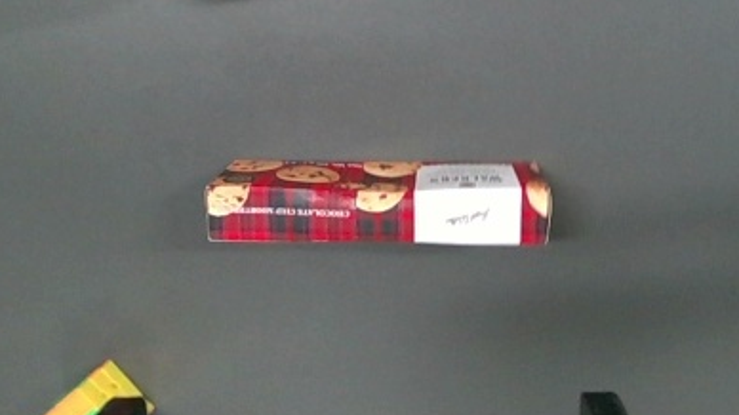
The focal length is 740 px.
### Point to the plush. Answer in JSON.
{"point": null}

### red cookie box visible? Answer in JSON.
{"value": true}

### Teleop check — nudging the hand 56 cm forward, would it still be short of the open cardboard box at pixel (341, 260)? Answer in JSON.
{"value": null}

